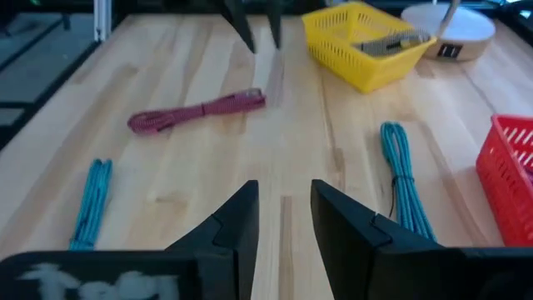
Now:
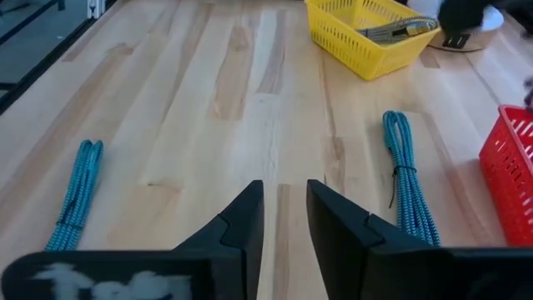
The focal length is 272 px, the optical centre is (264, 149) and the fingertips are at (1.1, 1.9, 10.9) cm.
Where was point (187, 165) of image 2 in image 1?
[194, 180]
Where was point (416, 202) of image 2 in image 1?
[415, 211]
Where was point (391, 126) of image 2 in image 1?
[389, 136]
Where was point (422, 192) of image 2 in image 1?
[421, 202]
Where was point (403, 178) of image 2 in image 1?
[402, 188]
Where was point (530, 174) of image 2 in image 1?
[523, 180]
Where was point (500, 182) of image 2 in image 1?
[497, 189]
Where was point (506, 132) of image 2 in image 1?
[499, 140]
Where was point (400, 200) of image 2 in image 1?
[400, 210]
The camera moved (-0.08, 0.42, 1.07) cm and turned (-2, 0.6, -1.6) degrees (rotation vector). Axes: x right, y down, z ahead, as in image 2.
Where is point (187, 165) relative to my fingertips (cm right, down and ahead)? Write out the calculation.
In image 1: (194, 180)
Lens distortion: small
With the camera's turn undone = (194, 180) rotated by (2, -0.6, 1.6) degrees = (190, 168)
Parallax in x = 190 − 187 = 3 px, too small to triangulate
Depth ≈ 26.5 cm
Right of the camera = (x − centre x) × depth ÷ focal length = (187 − 264) × 26.5 ÷ 272 = -7.5 cm
Down from the camera = (y − centre y) × depth ÷ focal length = (165 − 149) × 26.5 ÷ 272 = 1.6 cm
From the fingertips = (right, down, depth) − fingertips = (-7.5, 1.6, 26.5) − (1.1, 1.9, 10.9) = (-8.6, -0.3, 15.6) cm
Is that point where the fingertips would close? no
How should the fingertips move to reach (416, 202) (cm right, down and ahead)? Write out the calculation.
In image 1: (415, 211)
Lens distortion: small
With the camera's turn undone = (415, 211) rotated by (2, -0.6, 1.6) degrees = (409, 205)
Parallax in x = 409 − 416 = -7 px, too small to triangulate
Depth ≈ 22.7 cm
Right of the camera ≈ 12.9 cm
Down from the camera ≈ 4.5 cm
From the fingertips = (right, down, depth) − fingertips = (12.9, 4.5, 22.7) − (1.1, 1.9, 10.9) = (11.8, 2.6, 11.8) cm
Is that point where the fingertips would close? no
